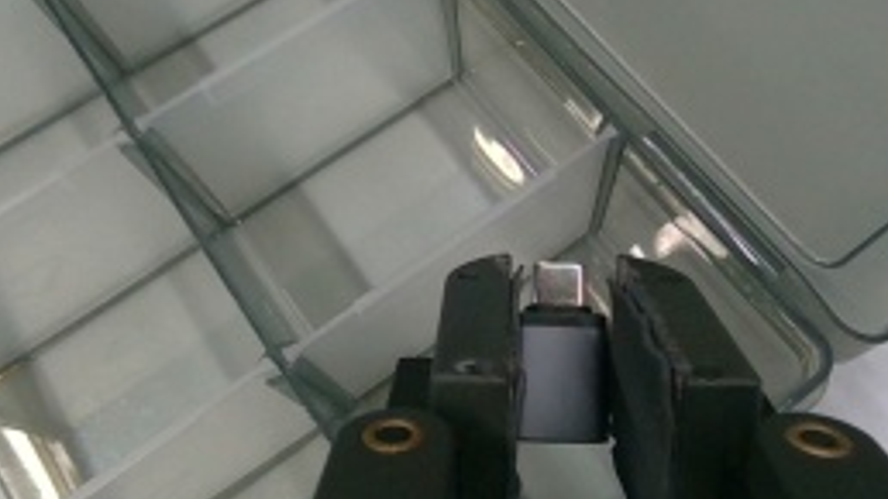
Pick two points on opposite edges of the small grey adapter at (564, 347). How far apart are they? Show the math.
Physical size ≈ 2.3 cm
Edges: (564, 266), (564, 442)
Size in pixels = 442 - 266 = 176 px
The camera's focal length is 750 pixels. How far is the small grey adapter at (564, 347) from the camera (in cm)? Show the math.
Depth = focal length · physical size / size in pixels = 750 · 2.3 / 176 = 9.8 cm
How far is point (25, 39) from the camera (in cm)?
15.1
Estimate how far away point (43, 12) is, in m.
0.149
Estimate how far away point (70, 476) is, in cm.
14.4
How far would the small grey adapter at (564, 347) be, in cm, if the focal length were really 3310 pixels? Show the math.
Depth = focal length · physical size / size in pixels = 3310 · 2.3 / 176 = 43.3 cm
